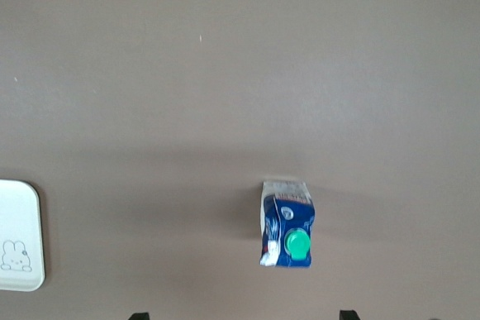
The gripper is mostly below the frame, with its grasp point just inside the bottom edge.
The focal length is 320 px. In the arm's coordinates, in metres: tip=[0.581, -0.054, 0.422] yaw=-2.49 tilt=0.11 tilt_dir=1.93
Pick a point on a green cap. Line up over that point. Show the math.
Green cap: pixel (298, 240)
Spot straight below the gripper: (265, 180)
Gap right in the picture ≈ 0.046 m
Gap up in the picture ≈ -0.044 m
Picture right, in the arm's axes = (cos(yaw), sin(yaw)) = (cos(-2.49), sin(-2.49)) = (-0.795, -0.606)
Picture up, in the arm's axes = (-sin(yaw), cos(yaw)) = (0.606, -0.795)
Move = gap right · picture right + gap up · picture up = 0.046 · (-0.795, -0.606) + (-0.044) · (0.606, -0.795) = (-0.063, 0.007) m
Goal = tip + move = (0.581, -0.054) + (-0.063, 0.007) = (0.518, -0.047) m
Length of the move = √((-0.063)² + 0.007²) = 0.063 m
Lined up already (within 0.02 m)? 0.063 ≥ 0.02, so no
